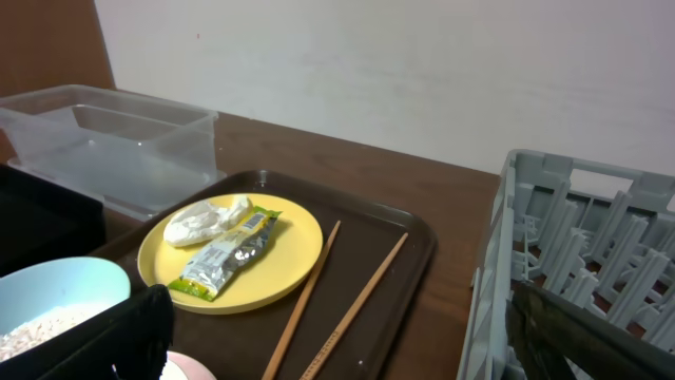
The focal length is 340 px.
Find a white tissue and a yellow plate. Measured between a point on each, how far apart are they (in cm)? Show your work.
White tissue: at (205, 220), depth ≈ 37.8 cm
Yellow plate: at (270, 278), depth ≈ 33.3 cm
Difference in the image plane ≈ 9.6 cm
Depth difference = 37.8 − 33.3 = 4.5 cm
Straight-line distance = √(difference in the image plane² + depth difference²) = √(9.6² + 4.5²) = 10.6 cm
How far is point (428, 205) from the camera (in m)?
0.48
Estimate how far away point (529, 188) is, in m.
0.42
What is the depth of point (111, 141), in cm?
37.8
